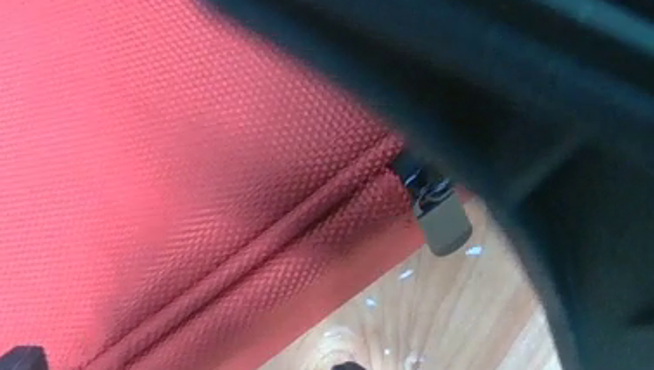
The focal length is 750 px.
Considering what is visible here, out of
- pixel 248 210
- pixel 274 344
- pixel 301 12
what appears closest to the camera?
pixel 301 12

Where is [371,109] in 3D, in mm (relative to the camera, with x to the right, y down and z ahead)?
(4, -7, 76)

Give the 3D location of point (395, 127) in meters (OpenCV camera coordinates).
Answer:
(0.006, -0.005, 0.078)

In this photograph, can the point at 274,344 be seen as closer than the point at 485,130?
No

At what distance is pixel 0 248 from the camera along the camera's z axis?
6.56 inches

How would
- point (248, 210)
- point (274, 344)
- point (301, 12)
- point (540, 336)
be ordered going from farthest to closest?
point (540, 336) > point (274, 344) > point (248, 210) > point (301, 12)

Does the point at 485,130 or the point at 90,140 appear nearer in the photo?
the point at 485,130

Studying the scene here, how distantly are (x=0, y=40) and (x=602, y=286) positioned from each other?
14.2 cm

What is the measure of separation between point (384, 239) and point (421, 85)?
91mm

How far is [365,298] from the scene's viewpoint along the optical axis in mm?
241

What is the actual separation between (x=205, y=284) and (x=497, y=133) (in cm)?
9.3

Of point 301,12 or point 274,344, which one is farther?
point 274,344

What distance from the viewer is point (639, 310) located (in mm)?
111

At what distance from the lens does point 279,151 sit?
15.7cm

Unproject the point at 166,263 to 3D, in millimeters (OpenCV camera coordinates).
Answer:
(-35, 17, 159)

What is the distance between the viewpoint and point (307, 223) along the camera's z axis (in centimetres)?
15.6

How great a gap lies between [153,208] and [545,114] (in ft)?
0.36

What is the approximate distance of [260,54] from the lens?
0.16 meters

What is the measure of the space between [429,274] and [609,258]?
135 mm

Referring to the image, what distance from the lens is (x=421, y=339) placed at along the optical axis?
0.772 ft

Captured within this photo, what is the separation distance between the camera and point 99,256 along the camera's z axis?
0.16 m

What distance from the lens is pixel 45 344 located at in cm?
16.1
